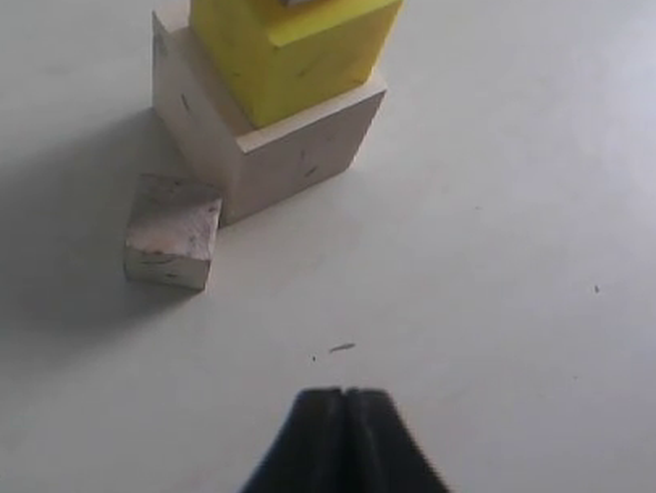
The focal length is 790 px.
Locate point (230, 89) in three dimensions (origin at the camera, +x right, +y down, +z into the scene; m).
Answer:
(-0.043, -0.068, 0.347)

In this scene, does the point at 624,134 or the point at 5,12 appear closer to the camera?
the point at 5,12

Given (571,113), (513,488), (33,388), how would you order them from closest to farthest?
(33,388), (513,488), (571,113)

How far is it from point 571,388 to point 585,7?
258 millimetres

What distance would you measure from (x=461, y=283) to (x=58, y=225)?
0.207 metres

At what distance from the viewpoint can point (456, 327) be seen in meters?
0.413

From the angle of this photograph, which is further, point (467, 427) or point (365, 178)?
point (365, 178)

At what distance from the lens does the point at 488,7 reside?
0.503 m

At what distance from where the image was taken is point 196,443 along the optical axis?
0.364 metres

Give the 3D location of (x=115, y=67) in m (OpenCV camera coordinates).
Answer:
(-0.115, -0.097, 0.432)

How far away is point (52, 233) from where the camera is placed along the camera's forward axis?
0.389m

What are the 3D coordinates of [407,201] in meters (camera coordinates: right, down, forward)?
(0.044, -0.025, 0.436)

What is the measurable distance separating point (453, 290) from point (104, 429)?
0.611ft

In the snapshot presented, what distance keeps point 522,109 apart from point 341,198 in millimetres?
133

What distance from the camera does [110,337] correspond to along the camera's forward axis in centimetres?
37.5

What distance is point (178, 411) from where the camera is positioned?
36.9 centimetres

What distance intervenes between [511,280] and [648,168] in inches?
4.88

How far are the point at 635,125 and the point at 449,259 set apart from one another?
0.161m

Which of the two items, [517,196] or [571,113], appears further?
[571,113]

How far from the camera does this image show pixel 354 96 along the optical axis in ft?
1.186

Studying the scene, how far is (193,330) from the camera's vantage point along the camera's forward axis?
38.4cm

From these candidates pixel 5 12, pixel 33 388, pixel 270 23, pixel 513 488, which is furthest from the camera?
pixel 5 12

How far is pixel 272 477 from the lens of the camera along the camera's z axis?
3.54 inches
